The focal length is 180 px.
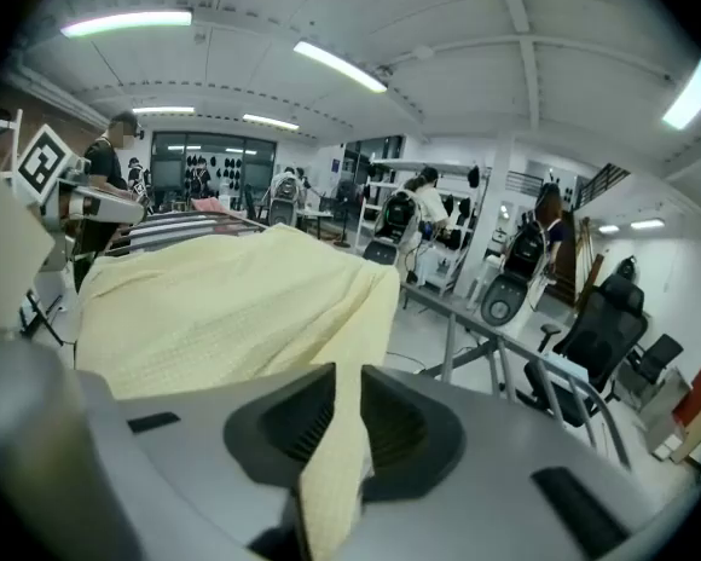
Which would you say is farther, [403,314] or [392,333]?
[403,314]

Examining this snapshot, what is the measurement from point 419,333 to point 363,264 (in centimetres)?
153.4

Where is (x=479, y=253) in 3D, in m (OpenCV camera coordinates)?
(1.964, -0.409, 2.410)

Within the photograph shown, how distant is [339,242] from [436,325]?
3.18m

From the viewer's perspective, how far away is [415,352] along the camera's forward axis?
141.4cm

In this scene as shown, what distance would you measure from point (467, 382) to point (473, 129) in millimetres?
3461

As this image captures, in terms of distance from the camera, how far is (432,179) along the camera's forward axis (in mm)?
1358

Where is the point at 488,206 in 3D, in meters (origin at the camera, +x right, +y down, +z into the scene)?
(2.022, -1.083, 2.153)

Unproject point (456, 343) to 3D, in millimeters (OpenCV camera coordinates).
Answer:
(1019, 619, 1563)

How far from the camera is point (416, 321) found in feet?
6.06

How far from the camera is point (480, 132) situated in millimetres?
1970

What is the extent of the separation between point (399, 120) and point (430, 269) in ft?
10.33

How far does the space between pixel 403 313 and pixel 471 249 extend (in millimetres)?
1610

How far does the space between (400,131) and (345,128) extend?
5.302 feet

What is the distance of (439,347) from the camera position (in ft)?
4.91

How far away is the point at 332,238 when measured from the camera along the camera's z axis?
15.050 ft

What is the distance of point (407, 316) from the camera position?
1909mm

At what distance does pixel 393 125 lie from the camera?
118.09 inches

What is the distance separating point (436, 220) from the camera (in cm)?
134.3
